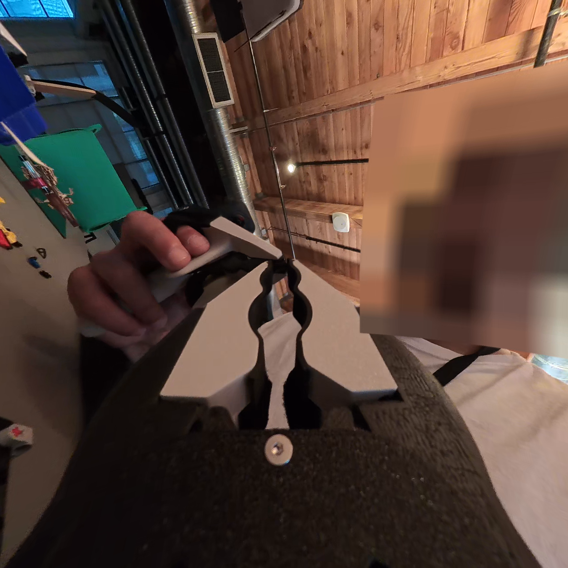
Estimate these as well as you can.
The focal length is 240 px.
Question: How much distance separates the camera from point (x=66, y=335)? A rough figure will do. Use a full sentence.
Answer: The estimated depth of point (x=66, y=335) from the camera is 0.25 meters.

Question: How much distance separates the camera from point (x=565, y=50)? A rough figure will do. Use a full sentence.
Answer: The estimated depth of point (x=565, y=50) from the camera is 1.37 meters.

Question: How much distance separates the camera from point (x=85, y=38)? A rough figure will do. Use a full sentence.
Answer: The estimated depth of point (x=85, y=38) from the camera is 4.96 meters.

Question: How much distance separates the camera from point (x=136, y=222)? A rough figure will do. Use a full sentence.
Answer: The estimated depth of point (x=136, y=222) from the camera is 0.16 meters.

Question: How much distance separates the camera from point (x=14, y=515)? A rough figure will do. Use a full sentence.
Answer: The estimated depth of point (x=14, y=515) from the camera is 0.10 meters.

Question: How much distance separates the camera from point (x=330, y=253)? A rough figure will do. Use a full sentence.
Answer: The estimated depth of point (x=330, y=253) from the camera is 4.06 meters.

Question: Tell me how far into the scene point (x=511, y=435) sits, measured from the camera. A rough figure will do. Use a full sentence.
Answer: Along the camera's viewing axis, point (x=511, y=435) is 0.20 meters out.

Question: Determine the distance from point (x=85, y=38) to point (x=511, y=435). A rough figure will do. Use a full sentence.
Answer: Taking depth into account, point (x=85, y=38) and point (x=511, y=435) are 8.29 meters apart.

